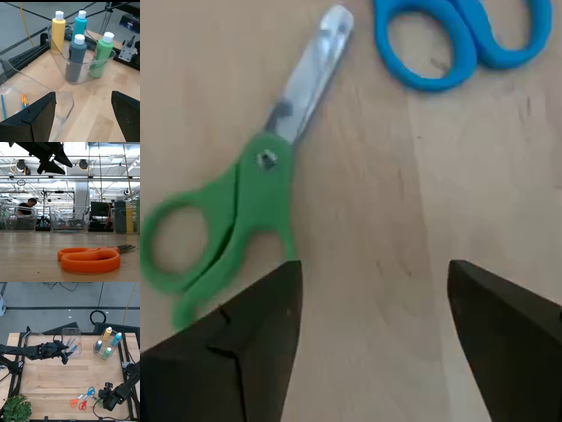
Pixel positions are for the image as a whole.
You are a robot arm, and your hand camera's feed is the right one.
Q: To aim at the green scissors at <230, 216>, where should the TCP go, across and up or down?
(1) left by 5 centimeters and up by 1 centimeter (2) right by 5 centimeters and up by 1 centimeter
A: 1
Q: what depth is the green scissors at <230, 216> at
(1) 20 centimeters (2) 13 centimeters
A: 2
